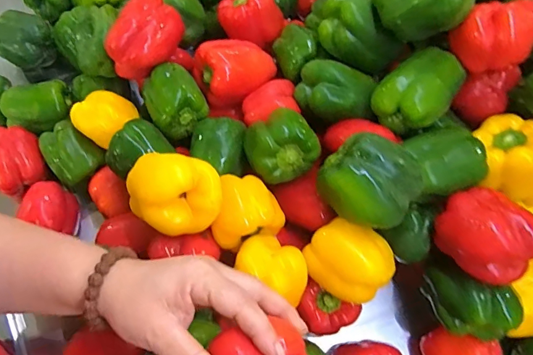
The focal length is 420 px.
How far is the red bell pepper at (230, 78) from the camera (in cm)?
53.0
